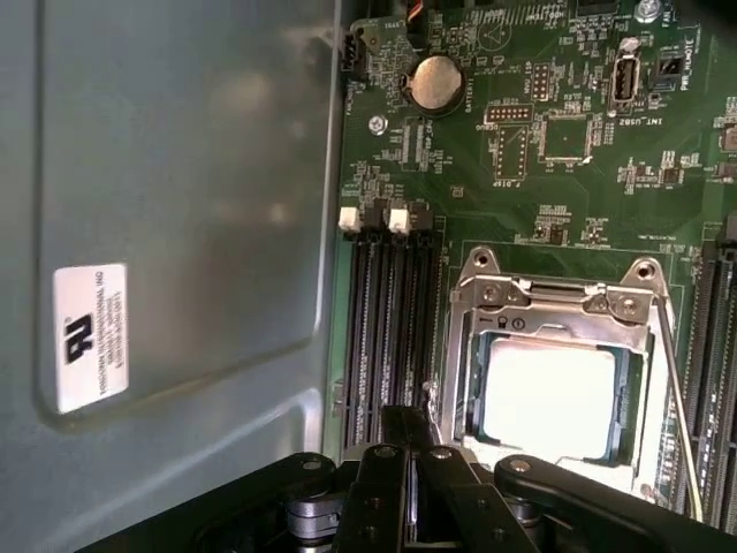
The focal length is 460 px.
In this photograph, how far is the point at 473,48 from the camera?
6.73 inches

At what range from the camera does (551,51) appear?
16.1 cm

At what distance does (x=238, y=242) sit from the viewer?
0.141 meters

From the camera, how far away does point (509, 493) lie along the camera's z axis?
0.340 ft

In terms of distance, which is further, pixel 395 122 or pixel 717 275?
pixel 395 122

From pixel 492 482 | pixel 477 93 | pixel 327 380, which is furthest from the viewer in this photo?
pixel 327 380

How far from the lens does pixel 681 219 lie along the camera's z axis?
150 millimetres

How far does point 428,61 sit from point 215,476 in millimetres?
165

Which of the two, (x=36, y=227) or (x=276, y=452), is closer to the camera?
(x=36, y=227)

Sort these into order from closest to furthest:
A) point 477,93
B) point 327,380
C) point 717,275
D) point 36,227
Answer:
point 36,227 < point 717,275 < point 477,93 < point 327,380

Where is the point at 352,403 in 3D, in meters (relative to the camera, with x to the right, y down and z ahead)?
(-0.007, 0.053, 0.198)

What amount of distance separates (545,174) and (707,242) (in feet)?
0.184

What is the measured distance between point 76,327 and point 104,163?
35mm

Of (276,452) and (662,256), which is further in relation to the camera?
(276,452)

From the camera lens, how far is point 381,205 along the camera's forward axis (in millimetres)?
187

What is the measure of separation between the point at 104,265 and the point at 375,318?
112mm

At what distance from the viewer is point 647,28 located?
15.0 centimetres

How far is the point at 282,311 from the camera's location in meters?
0.170

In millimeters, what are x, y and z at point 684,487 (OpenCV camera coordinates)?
(110, 72, 156)

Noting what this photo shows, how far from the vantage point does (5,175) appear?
7.7cm

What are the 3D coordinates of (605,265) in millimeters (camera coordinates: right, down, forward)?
(83, -6, 159)

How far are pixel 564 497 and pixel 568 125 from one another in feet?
0.407
